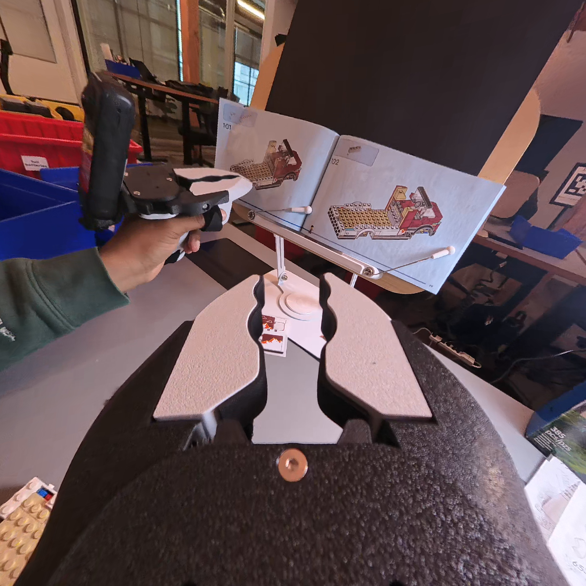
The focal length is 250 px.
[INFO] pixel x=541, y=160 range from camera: 106.2 cm
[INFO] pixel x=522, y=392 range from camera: 146.5 cm
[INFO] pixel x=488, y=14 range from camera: 23.5 cm
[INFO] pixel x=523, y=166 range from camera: 111.2 cm
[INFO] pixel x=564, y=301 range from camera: 134.6 cm
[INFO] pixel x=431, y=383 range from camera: 7.0 cm
